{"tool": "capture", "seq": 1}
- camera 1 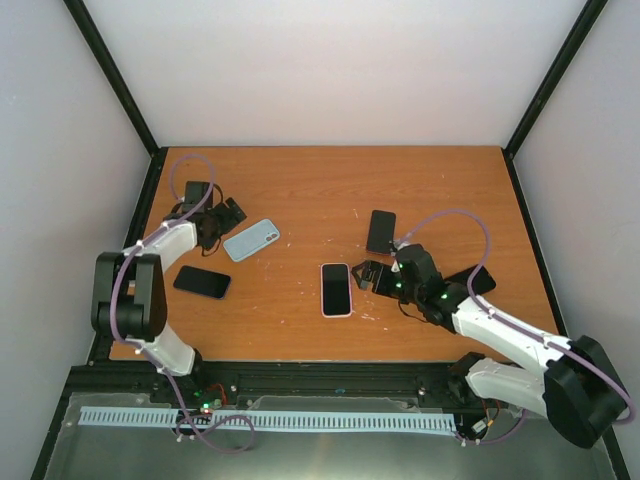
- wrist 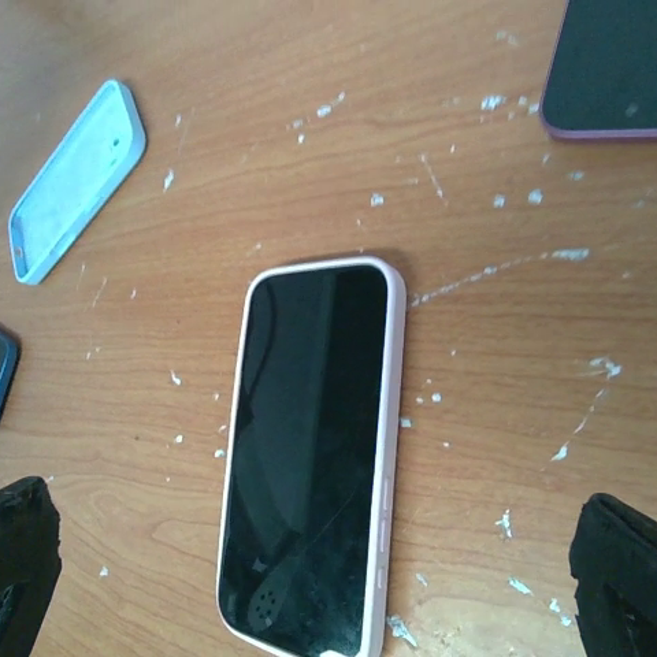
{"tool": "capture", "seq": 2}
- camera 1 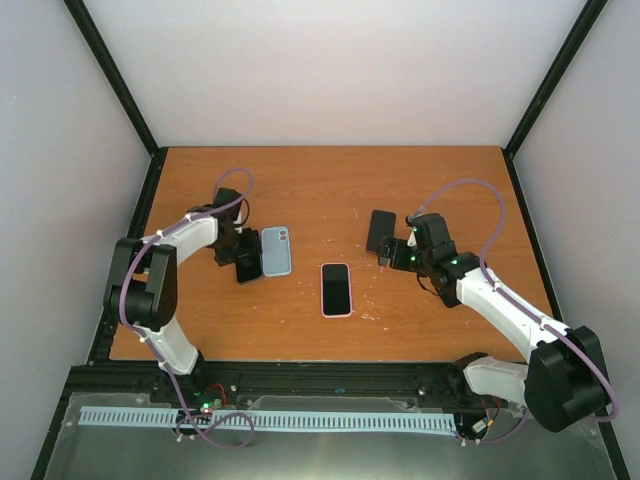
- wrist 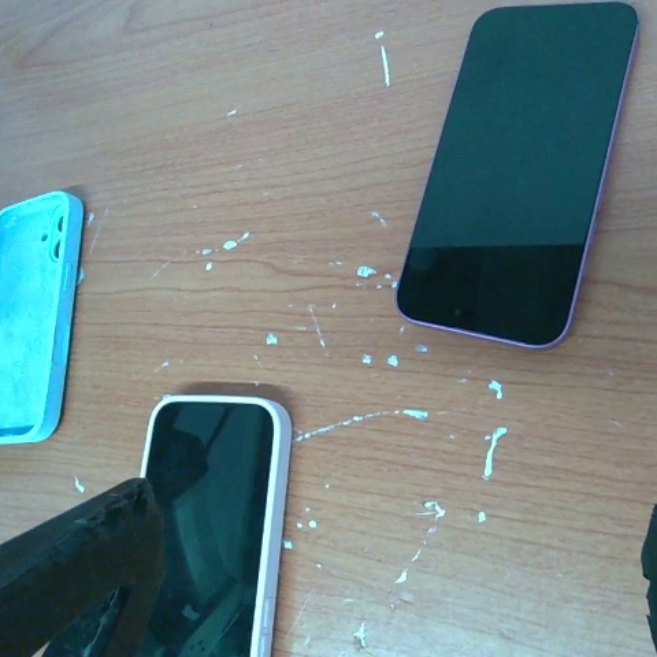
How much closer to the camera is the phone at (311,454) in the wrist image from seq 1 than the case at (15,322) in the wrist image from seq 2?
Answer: 0.12 m
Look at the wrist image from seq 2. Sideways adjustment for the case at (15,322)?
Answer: 0.24 m left
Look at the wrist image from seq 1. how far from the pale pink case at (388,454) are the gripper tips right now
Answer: approximately 0.10 m
